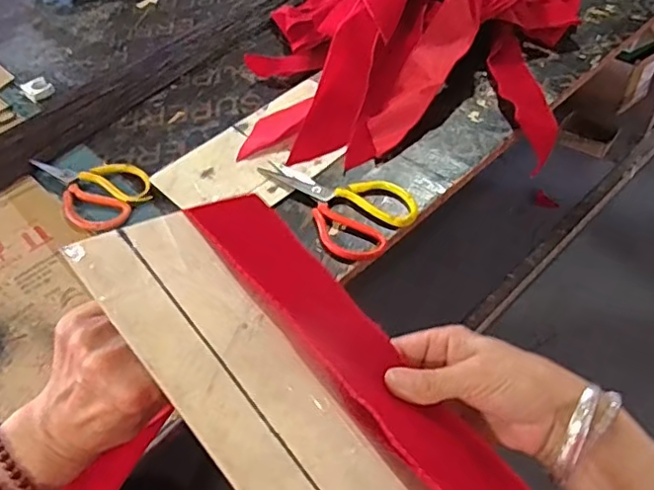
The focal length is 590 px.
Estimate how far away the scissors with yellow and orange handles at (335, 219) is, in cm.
68.4
